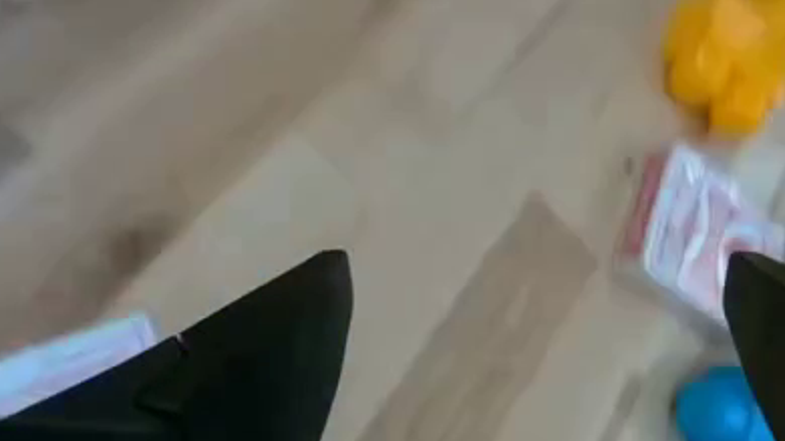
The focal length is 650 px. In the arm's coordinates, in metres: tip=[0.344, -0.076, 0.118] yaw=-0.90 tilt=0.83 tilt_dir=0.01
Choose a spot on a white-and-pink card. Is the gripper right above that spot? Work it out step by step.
White-and-pink card: pixel (31, 373)
Going straight down, the gripper lands at: (298, 319)
Offset right in the picture ≈ -0.071 m
Offset up in the picture ≈ -0.016 m
Picture right, in the arm's axes = (cos(yaw), sin(yaw)) = (cos(-0.90), sin(-0.90)) = (0.622, -0.783)
Picture up, in the arm's axes = (-sin(yaw), cos(yaw)) = (0.783, 0.622)
Move = offset right * picture right + offset up * picture up = -0.071 * (0.622, -0.783) + (-0.016) * (0.783, 0.622) = (-0.057, 0.046) m
Target = tip + move = (0.344, -0.076) + (-0.057, 0.046) = (0.287, -0.030) m
Distance to move = sqrt((-0.057)^2 + 0.046^2) = 0.073 m
Lined up (within 0.02 m)? 0.073 >= 0.02, so no
